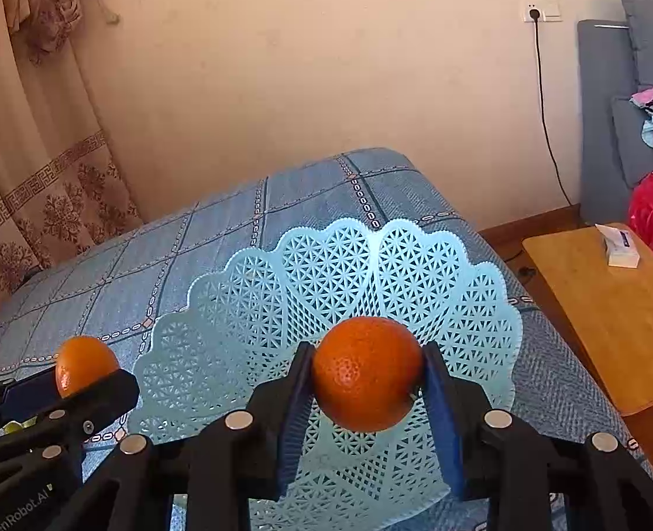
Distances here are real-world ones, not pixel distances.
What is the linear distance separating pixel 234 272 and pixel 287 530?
18.3cm

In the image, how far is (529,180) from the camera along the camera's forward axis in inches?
47.63

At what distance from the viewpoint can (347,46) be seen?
3.077ft

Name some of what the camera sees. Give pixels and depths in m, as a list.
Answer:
- basket [253, 301]: 0.261 m
- mandarin [367, 374]: 0.098 m

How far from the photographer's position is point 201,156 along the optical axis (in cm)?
110.3

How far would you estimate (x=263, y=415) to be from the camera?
3.21 inches

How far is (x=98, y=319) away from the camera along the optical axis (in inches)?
14.45

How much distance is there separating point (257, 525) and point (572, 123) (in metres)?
1.509

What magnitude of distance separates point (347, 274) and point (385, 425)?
16.3 centimetres

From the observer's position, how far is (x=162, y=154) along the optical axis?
1.086 m

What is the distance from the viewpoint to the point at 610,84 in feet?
2.805

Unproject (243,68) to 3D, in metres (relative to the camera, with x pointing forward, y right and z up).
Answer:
(0.957, -0.265, 0.591)

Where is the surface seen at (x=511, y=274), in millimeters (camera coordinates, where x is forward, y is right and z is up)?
(250, 141, -7)

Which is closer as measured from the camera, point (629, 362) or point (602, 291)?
point (629, 362)

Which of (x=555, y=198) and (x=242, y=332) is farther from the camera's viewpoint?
(x=555, y=198)

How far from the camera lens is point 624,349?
0.548 meters

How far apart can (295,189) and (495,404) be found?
15.37 inches

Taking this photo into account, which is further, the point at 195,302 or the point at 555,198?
the point at 555,198
